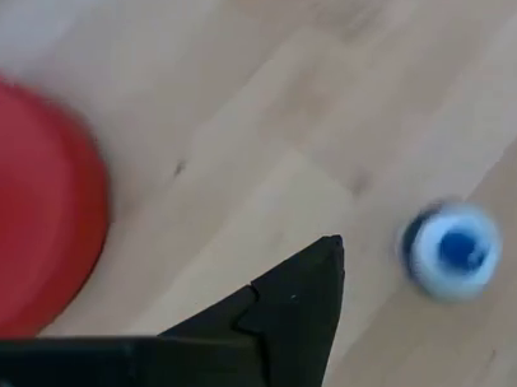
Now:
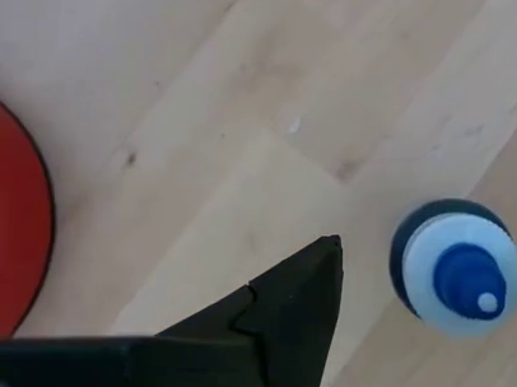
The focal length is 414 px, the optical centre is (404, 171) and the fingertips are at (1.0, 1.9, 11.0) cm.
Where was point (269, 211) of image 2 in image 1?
[292, 217]
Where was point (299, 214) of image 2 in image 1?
[318, 220]
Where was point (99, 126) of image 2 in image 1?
[155, 142]
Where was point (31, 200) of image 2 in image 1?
[95, 200]
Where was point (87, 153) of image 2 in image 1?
[143, 163]
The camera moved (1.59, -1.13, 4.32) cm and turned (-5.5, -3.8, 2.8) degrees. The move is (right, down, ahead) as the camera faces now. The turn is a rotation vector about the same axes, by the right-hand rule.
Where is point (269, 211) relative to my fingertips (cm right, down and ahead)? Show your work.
Same point in image 1: (292, 217)
Lens distortion: small
Corrected for the turn = (292, 217) rotated by (5.5, 3.8, -2.8) degrees = (323, 181)
Shift in x = 323 - 269 = 54 px
Pixels from centre = 323 - 404 = -81 px
Depth = (focal length * move right - pixels from centre * move ahead) / shift = (414 * 1.59 - (-81) * 4.32) / 54 = (658.26 - (-349.92)) / 54 = 1008.18 / 54 = 18.7 cm
Right of the camera = (x - centre x) * depth / focal length = (269 - 404) * 18.7 / 414 = -6.1 cm
Down from the camera = (y - centre y) * depth / focal length = (211 - 171) * 18.7 / 414 = 1.8 cm
From the fingertips = (right, down, depth) - fingertips = (-6.1, 1.8, 18.7) - (1.0, 1.9, 11.0) = (-7.1, -0.1, 7.7) cm
Between the fingers? no
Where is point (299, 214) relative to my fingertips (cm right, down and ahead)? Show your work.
Same point in image 1: (318, 220)
Lens distortion: small
Corrected for the turn = (318, 220) rotated by (5.5, 3.8, -2.8) degrees = (348, 183)
Shift in x = 348 - 299 = 49 px
Pixels from centre = 348 - 404 = -56 px
Depth = (focal length * move right - pixels from centre * move ahead) / shift = (414 * 1.59 - (-56) * 4.32) / 49 = (658.26 - (-241.92)) / 49 = 900.18 / 49 = 18.4 cm
Right of the camera = (x - centre x) * depth / focal length = (299 - 404) * 18.4 / 414 = -4.7 cm
Down from the camera = (y - centre y) * depth / focal length = (214 - 171) * 18.4 / 414 = 1.9 cm
From the fingertips = (right, down, depth) - fingertips = (-4.7, 1.9, 18.4) - (1.0, 1.9, 11.0) = (-5.7, 0.0, 7.4) cm
Between the fingers? no
